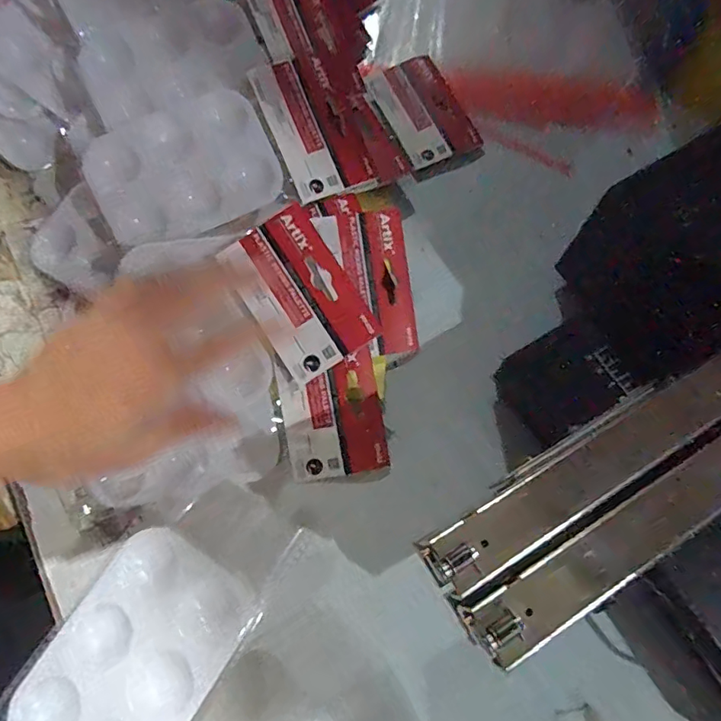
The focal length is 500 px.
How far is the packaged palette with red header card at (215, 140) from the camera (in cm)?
35.9
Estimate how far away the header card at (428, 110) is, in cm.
41.1
